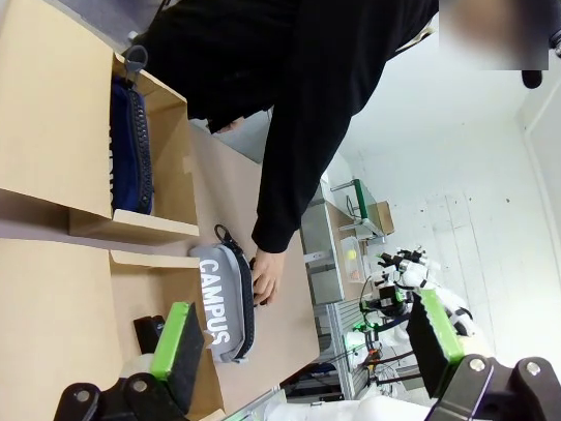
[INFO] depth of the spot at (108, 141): 0.426m
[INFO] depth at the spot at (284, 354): 0.929m
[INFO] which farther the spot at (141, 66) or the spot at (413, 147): the spot at (413, 147)
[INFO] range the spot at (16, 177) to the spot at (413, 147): 3.519m
